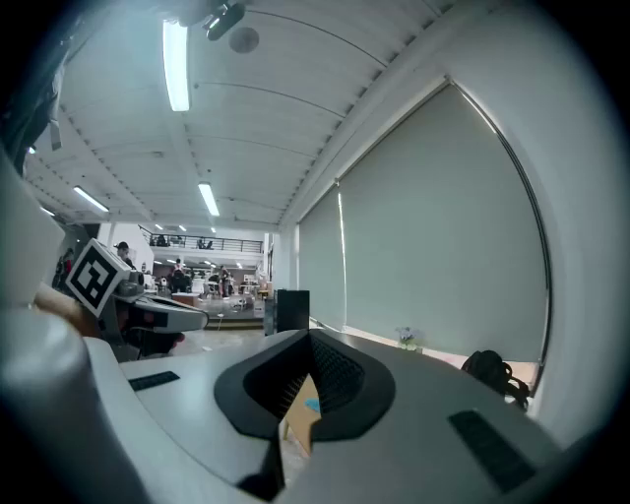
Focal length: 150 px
lens-to-point at x=420, y=179 distance (m): 0.93
lens-to-point at x=216, y=169 distance (m): 2.00
camera depth of the point at x=317, y=306 (m): 2.39
the point at x=242, y=176 range from camera (m): 2.27
the point at x=249, y=213 z-depth (m): 3.60
camera-to-point at x=353, y=170 distance (m): 1.71
distance camera to the point at x=282, y=153 (m): 1.89
